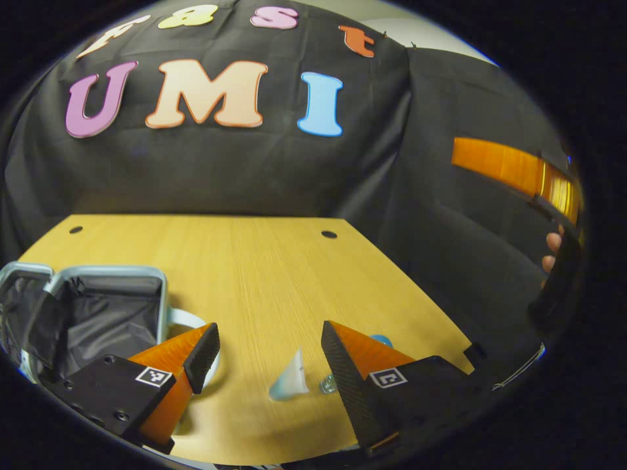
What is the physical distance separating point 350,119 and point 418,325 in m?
0.700

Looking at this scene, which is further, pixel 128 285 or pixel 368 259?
pixel 368 259

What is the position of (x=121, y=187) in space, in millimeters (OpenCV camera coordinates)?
(-568, -177, 416)

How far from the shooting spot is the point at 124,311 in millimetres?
201

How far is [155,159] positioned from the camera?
16.96 inches

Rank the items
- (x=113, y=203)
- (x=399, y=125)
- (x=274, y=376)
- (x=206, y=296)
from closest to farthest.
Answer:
(x=274, y=376) → (x=206, y=296) → (x=113, y=203) → (x=399, y=125)

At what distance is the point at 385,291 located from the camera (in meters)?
0.459

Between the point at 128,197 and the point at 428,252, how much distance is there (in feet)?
3.484

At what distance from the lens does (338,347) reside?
0.106 meters

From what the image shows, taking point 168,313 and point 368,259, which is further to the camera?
point 368,259

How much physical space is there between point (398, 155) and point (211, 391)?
962mm

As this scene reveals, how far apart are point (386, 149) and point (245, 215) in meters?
0.603

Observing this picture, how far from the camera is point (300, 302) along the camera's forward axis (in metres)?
0.361

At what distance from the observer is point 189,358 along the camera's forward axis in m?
0.074

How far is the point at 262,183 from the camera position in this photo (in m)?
0.615

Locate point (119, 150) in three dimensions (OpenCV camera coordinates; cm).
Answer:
(-53.4, -29.3, 35.6)

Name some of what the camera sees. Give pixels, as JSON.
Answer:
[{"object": "pale cone-shaped tube", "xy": [289, 382]}]

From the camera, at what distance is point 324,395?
0.200m
